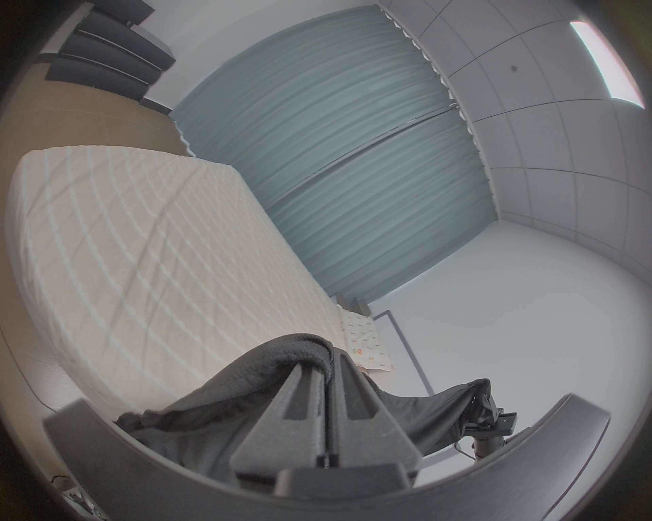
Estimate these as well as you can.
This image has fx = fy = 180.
[INFO] distance from camera to pixel (465, 309): 1.31 metres
[INFO] distance from camera to pixel (362, 284): 2.13 metres
[INFO] distance from camera to pixel (269, 177): 1.63 metres
[INFO] distance from camera to pixel (232, 235): 0.79 metres
[INFO] distance from camera to pixel (240, 141): 1.47 metres
[INFO] distance from camera to pixel (319, 138): 1.51 metres
